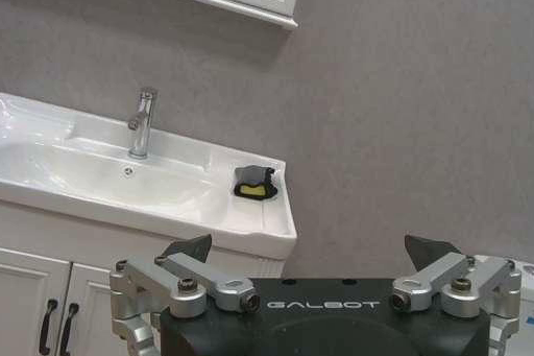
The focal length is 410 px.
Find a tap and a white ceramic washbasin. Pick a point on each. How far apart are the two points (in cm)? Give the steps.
Tap: pixel (140, 122), depth: about 105.1 cm
White ceramic washbasin: pixel (33, 153), depth: about 97.1 cm
Offset across the image: about 24.3 cm
Depth offset = 105.1 - 97.1 = 8.0 cm
Total distance = sqrt(offset across the image^2 + depth offset^2) = sqrt(24.3^2 + 8.0^2) = 25.6 cm
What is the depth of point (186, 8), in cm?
108.1
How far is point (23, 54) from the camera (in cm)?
107.5
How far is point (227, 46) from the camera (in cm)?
111.3
